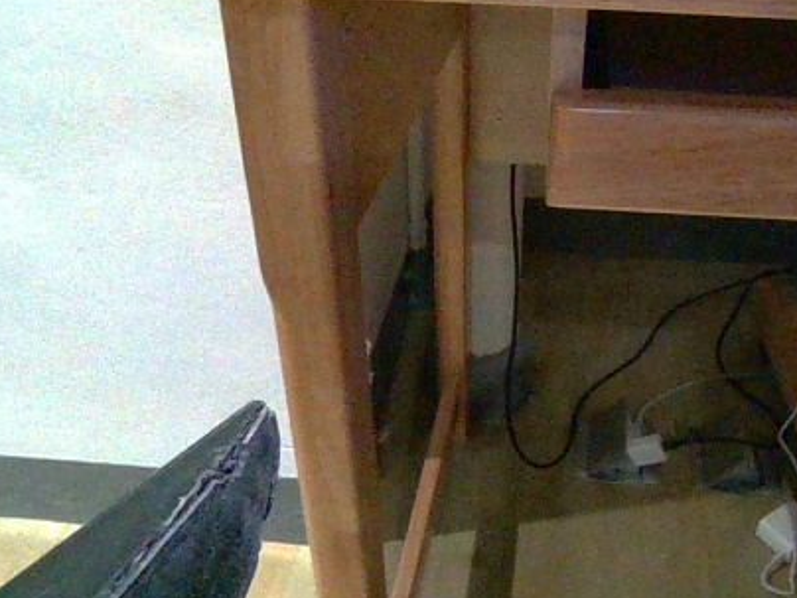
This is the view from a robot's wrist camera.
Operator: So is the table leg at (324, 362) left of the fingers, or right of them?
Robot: left
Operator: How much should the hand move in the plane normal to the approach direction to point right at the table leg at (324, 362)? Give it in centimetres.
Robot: left: 10.8 centimetres / down: 17.3 centimetres
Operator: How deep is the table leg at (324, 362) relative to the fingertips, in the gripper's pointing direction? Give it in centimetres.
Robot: approx. 25.2 centimetres
